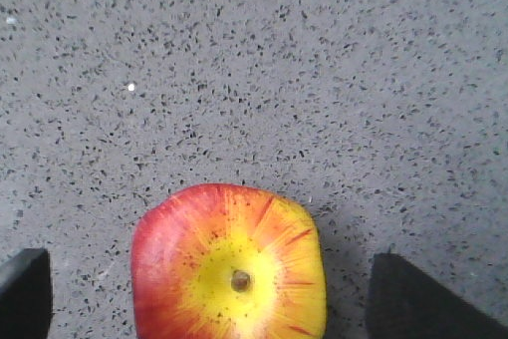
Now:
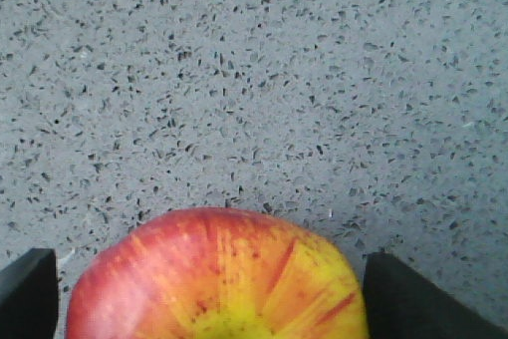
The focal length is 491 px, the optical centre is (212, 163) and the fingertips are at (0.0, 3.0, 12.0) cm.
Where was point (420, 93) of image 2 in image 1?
[376, 112]
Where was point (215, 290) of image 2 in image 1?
[223, 225]
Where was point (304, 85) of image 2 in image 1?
[289, 107]
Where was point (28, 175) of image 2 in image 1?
[91, 172]
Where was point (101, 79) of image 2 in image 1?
[142, 104]
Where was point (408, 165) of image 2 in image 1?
[368, 165]
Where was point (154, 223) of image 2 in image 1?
[185, 189]
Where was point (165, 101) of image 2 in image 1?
[188, 119]
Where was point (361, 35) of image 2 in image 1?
[330, 71]
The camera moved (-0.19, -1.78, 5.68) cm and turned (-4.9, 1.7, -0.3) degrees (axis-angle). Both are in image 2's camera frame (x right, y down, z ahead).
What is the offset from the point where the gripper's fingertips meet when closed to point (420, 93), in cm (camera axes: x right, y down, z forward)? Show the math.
Match in image 1: (376, 112)
Lens distortion: small
Corrected for the turn = (376, 112) rotated by (4.9, -1.7, 0.3) degrees = (362, 71)
Shift in x = 362 - 420 = -58 px
Pixels from centre = 362 - 212 = 150 px
Depth = (focal length * move right - pixels from centre * move ahead) / shift = (491 * (-0.19) - 150 * 5.68) / (-58) = (-93.29 - 852) / (-58) = -945.29 / (-58) = 16.3 cm
Right of the camera = (x - centre x) * depth / focal length = (420 - 212) * 16.3 / 491 = 6.9 cm
Down from the camera = (y - centre y) * depth / focal length = (93 - 163) * 16.3 / 491 = -2.3 cm
Offset = (right, down, depth) - fingertips = (6.9, -2.3, 16.3) - (0.0, 3.0, 12.0) = (6.9, -5.3, 4.3) cm
Is that point where the fingertips would close? no
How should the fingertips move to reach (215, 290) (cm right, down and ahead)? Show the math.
Match in image 1: (223, 225)
Lens distortion: small
Corrected for the turn = (223, 225) rotated by (4.9, -1.7, 0.3) degrees = (208, 183)
Shift in y = 183 - 290 = -107 px
Pixels from centre = 183 - 163 = 20 px
Depth = (focal length * move down - pixels from centre * move ahead) / shift = (491 * (-1.78) - 20 * 5.68) / (-107) = (-873.98 - 113.6) / (-107) = -987.58 / (-107) = 9.2 cm
Right of the camera = (x - centre x) * depth / focal length = (215 - 212) * 9.2 / 491 = 0.1 cm
Down from the camera = (y - centre y) * depth / focal length = (290 - 163) * 9.2 / 491 = 2.4 cm
Offset = (right, down, depth) - fingertips = (0.1, 2.4, 9.2) - (0.0, 3.0, 12.0) = (0.1, -0.6, -2.8) cm
Is that point where the fingertips would close? maybe
